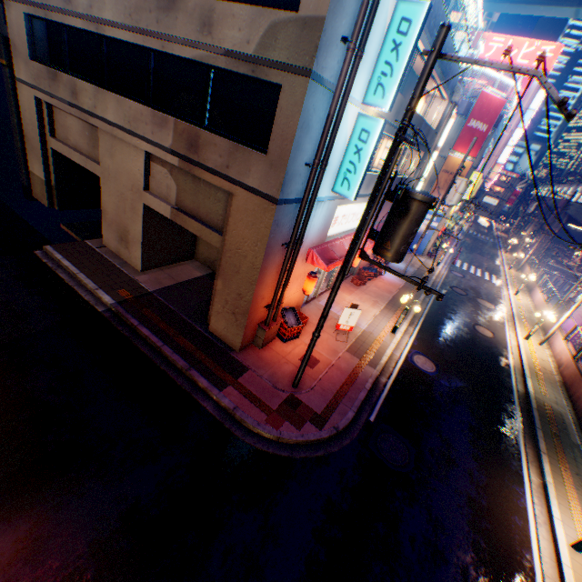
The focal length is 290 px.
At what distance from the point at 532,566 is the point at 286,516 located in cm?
668

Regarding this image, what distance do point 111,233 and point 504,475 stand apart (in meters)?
18.6

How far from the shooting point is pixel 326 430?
29.8 ft

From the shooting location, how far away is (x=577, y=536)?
8.44 m

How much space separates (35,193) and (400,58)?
64.5 ft

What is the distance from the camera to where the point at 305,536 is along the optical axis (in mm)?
6777

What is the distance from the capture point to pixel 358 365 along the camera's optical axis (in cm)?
1222

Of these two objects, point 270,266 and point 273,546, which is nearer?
point 273,546

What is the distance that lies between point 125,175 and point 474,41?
78.8 metres

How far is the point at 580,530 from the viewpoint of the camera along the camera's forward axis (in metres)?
8.65

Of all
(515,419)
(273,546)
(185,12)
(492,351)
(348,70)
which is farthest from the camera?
(492,351)

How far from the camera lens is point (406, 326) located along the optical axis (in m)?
16.6

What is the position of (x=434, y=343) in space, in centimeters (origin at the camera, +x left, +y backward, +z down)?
(-785, -1595, 287)

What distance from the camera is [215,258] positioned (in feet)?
49.3

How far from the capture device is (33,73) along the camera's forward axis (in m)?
13.1

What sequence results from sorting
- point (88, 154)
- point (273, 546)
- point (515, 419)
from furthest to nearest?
point (88, 154), point (515, 419), point (273, 546)

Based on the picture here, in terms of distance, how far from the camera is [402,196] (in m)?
6.32

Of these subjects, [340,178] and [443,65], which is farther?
[443,65]

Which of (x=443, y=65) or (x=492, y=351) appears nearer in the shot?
(x=443, y=65)

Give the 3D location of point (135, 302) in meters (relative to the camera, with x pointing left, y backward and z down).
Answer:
(6.19, -11.62, 0.45)

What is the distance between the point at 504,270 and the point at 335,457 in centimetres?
3630

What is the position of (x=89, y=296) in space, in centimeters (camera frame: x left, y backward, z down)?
(794, -1147, 20)

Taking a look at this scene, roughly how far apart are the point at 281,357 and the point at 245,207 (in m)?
5.77
